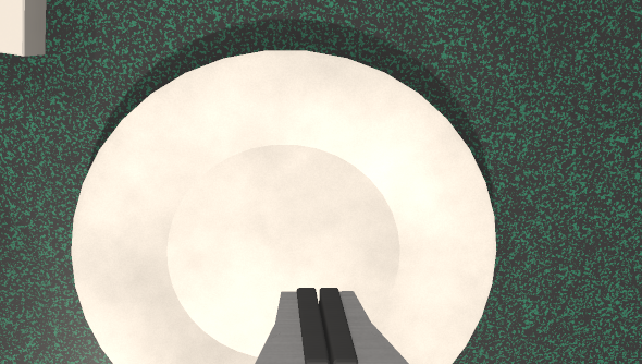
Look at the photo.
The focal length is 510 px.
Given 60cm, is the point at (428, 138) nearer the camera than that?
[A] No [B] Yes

[B]

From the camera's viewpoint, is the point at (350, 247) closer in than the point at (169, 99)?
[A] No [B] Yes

[A]

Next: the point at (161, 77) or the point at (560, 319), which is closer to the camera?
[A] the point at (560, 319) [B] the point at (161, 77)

[B]

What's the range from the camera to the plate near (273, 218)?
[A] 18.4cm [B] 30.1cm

[B]

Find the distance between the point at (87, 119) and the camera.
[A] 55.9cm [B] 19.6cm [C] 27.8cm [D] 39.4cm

[C]

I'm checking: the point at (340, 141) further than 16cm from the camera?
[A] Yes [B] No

[A]

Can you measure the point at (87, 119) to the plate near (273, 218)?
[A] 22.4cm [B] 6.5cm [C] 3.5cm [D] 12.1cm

[D]

